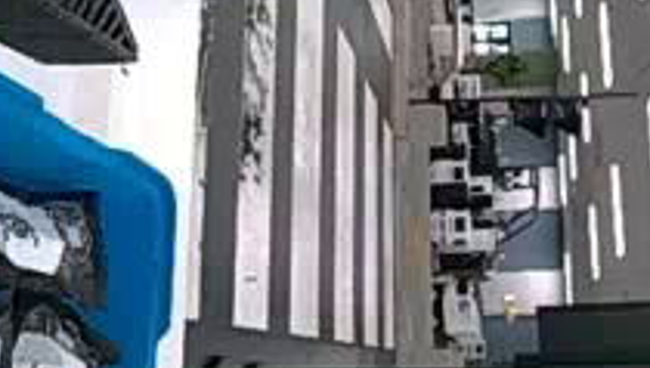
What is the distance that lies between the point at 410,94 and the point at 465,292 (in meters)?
3.387

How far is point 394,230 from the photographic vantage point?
270.74 inches

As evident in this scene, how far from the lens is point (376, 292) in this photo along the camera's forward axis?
5713mm

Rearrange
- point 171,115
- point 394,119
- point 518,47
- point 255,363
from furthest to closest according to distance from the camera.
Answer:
point 518,47
point 394,119
point 255,363
point 171,115

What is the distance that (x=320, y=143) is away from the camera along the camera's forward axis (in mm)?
4223

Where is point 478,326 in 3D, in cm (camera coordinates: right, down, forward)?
(219.5, 203.9, 936.2)

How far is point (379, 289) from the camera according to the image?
233.75 inches

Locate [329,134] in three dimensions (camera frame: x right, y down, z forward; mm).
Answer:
(39, -319, 4468)

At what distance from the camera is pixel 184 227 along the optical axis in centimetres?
71.7

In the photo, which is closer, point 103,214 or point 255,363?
point 103,214

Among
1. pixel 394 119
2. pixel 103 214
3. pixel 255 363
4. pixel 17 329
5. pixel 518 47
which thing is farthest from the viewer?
pixel 518 47

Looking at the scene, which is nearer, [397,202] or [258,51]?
[258,51]

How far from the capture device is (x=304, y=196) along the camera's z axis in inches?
151.96

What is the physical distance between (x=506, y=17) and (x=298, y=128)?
548.3 cm

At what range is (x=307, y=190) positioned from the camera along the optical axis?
154.07 inches

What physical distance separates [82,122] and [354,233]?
4.489 meters

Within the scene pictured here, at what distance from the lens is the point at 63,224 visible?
1.495 ft

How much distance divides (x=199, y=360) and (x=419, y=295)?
5.235m

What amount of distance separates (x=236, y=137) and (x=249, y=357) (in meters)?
0.943

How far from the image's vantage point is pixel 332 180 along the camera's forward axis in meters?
4.465

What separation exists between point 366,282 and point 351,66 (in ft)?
5.563

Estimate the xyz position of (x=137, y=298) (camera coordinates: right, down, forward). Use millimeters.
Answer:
(-138, 86, 505)

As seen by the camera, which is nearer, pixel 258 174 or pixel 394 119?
pixel 258 174
